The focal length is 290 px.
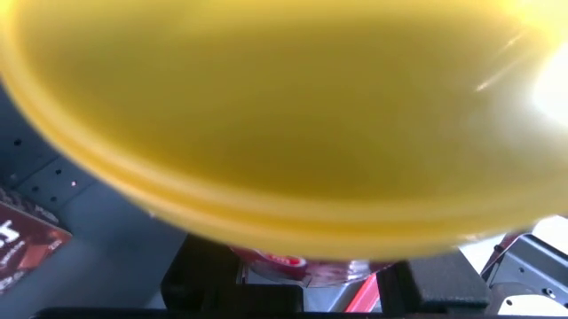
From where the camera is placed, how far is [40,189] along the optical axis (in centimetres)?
29.5

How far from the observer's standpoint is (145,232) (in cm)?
30.2

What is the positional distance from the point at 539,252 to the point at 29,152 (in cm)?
57.7

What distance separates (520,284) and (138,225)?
451 mm

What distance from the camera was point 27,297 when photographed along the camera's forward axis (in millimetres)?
272

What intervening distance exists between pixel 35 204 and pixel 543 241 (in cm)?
58.0

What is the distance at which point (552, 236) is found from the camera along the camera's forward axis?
37.3 cm

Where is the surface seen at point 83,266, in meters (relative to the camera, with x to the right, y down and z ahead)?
(-0.200, 0.104, 0.286)

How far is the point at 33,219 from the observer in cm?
25.9

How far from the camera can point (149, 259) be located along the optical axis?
0.287 meters

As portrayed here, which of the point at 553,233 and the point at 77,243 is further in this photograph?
the point at 553,233

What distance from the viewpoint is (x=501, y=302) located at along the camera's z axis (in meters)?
0.346

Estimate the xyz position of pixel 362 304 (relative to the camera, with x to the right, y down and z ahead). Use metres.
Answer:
(0.066, 0.127, 0.260)

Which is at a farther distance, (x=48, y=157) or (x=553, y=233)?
(x=553, y=233)

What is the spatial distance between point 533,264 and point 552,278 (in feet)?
0.078

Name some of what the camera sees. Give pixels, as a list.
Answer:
- yellow lid [284, 115]

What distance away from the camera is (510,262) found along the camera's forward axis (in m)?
0.371

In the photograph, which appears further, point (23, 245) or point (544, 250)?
point (544, 250)
